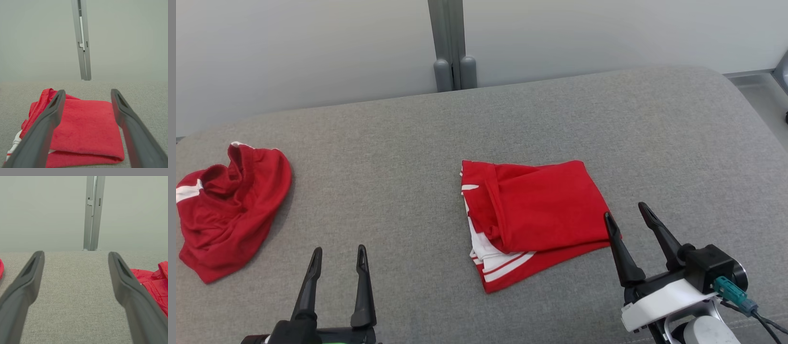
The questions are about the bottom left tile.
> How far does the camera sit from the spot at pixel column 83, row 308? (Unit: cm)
Depth: 29.7 centimetres.
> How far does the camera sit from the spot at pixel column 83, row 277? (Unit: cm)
Depth: 37.9 centimetres.
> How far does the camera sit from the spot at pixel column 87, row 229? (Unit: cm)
Depth: 79.9 centimetres.
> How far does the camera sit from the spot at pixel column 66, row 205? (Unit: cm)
Depth: 72.5 centimetres.
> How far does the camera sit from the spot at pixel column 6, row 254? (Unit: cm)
Depth: 48.3 centimetres.
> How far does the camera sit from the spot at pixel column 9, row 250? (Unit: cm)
Depth: 78.1 centimetres.
